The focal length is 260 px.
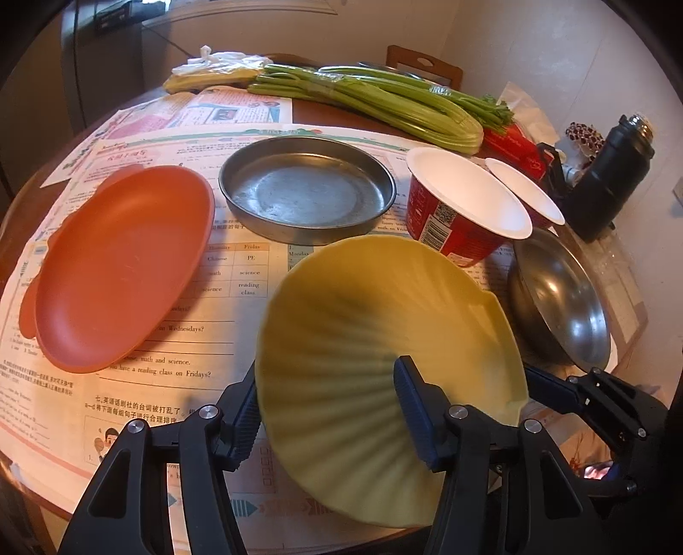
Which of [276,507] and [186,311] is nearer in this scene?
[276,507]

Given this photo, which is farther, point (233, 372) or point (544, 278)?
point (544, 278)

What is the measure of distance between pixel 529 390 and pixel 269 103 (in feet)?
1.513

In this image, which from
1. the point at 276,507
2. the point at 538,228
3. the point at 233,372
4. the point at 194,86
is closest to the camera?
the point at 276,507

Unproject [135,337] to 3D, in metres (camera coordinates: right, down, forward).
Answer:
(-0.104, 0.023, 0.106)

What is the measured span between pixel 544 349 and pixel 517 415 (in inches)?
2.39

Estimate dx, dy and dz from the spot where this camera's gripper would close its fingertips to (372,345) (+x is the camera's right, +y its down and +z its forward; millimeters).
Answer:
(19, -7, 4)

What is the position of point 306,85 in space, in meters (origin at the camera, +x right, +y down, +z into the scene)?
(-0.050, -0.331, 0.325)

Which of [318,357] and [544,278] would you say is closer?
[318,357]

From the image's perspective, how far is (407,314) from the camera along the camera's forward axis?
14.8cm

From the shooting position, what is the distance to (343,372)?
0.398 ft

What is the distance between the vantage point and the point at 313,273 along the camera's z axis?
0.421ft

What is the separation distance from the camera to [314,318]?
0.408ft

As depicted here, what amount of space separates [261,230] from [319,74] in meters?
0.342

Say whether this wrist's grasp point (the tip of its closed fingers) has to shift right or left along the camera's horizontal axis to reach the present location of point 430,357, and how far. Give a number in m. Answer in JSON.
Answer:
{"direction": "right", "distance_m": 0.053}

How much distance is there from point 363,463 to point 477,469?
0.063 meters

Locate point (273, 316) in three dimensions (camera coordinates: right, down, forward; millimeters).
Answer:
(-27, 11, 110)

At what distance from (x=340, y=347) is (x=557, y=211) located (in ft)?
0.918

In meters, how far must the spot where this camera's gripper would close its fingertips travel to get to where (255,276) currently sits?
0.069

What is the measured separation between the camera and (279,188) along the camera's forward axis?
199 mm

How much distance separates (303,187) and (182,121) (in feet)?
0.782

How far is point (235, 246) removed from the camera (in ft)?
0.523

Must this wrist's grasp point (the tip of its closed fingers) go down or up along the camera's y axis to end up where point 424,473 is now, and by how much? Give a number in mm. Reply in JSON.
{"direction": "down", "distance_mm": 55}

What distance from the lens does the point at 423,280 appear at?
5.96 inches

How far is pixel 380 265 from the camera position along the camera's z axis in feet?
0.480

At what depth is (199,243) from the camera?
0.428ft

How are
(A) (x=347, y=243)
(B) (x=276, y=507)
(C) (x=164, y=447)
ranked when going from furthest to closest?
(A) (x=347, y=243), (B) (x=276, y=507), (C) (x=164, y=447)
